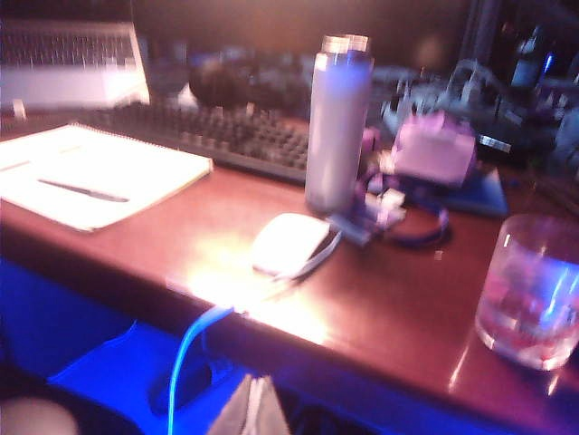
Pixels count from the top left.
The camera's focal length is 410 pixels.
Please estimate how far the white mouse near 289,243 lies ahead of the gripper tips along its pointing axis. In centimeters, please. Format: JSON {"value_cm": 30.2}
